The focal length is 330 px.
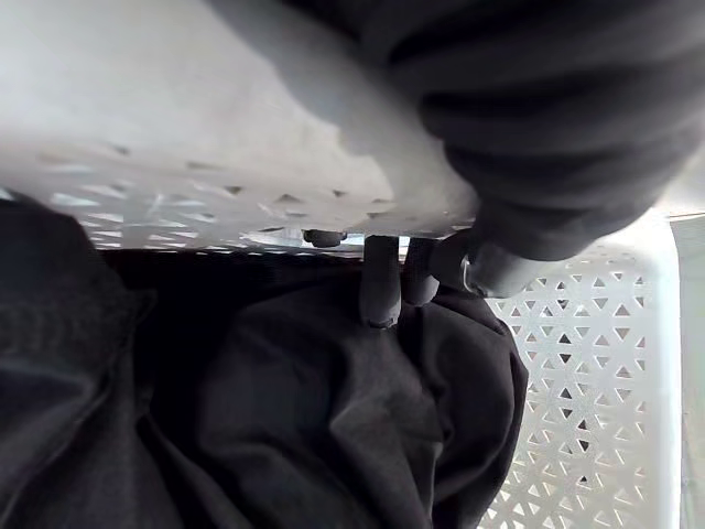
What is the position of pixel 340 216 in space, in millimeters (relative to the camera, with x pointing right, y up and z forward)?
(-5, 14, 82)

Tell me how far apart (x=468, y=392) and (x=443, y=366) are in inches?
0.58

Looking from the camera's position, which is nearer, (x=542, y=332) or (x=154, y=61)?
(x=154, y=61)

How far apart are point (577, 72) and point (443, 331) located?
0.117 meters

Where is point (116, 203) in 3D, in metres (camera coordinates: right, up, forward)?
(-0.050, 0.015, 0.068)

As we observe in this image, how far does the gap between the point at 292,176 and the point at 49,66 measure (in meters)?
0.034

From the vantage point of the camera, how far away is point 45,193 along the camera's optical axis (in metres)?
0.061

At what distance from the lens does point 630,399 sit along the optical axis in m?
0.161

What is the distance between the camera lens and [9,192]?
0.198 ft

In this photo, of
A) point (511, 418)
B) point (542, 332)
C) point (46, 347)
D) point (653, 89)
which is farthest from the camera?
point (542, 332)

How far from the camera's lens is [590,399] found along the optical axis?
0.569 ft

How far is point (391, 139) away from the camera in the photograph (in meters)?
0.060

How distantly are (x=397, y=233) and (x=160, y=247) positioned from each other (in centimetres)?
8.0

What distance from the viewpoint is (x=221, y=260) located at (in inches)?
5.39

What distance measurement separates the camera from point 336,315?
5.03 inches

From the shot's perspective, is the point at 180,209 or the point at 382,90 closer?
the point at 382,90

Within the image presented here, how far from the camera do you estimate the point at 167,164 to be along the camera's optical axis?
0.176ft

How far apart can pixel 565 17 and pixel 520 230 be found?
0.037 metres

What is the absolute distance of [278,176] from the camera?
0.060 meters

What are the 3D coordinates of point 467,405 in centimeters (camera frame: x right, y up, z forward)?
(4.4, -5.4, 13.9)

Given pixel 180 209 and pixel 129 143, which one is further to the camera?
pixel 180 209

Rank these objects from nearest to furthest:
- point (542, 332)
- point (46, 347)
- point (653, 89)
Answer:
point (653, 89) < point (46, 347) < point (542, 332)

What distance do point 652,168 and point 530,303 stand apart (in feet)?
0.556
